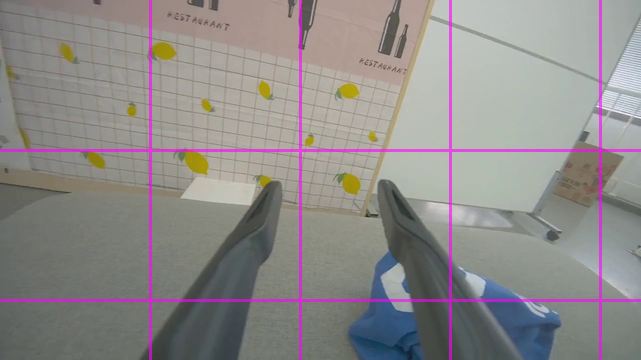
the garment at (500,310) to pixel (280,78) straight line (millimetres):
786
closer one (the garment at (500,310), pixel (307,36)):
garment at (500,310)
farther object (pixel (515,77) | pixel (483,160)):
pixel (483,160)
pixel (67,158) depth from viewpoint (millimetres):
814
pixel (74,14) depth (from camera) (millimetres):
645
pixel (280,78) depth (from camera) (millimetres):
798
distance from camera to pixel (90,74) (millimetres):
716
